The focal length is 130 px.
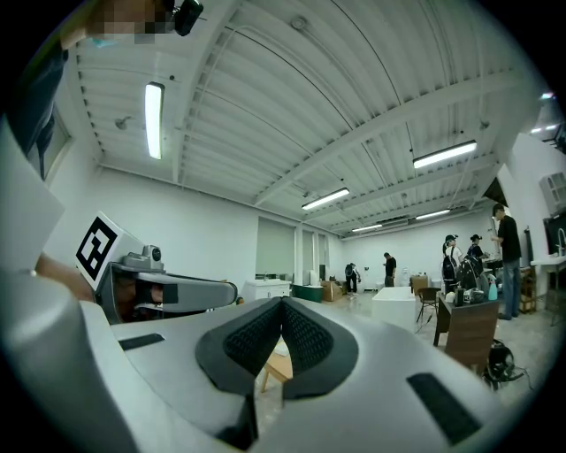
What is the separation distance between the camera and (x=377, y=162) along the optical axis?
1967mm

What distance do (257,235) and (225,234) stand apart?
2.984ft

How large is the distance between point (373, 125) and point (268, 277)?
12.708ft

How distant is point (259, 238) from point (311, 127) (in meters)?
2.860

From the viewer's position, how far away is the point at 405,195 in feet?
9.195

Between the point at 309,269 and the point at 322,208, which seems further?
the point at 309,269

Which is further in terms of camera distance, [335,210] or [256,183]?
[335,210]

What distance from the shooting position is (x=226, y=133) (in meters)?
1.571

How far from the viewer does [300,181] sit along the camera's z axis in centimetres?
272.0

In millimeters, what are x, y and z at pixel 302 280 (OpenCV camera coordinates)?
(680, 1806, 4503)

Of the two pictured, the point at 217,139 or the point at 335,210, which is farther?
the point at 335,210

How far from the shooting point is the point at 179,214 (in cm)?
236.5

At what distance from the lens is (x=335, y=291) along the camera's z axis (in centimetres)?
421.3

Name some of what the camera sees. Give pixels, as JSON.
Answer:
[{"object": "table", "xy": [274, 366]}]

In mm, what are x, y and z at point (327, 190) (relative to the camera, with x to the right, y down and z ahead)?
(1047, -924, 3018)

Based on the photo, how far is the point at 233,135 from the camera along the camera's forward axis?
64.19 inches

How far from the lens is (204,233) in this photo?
2660 mm

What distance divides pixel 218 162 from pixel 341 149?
80.33 inches
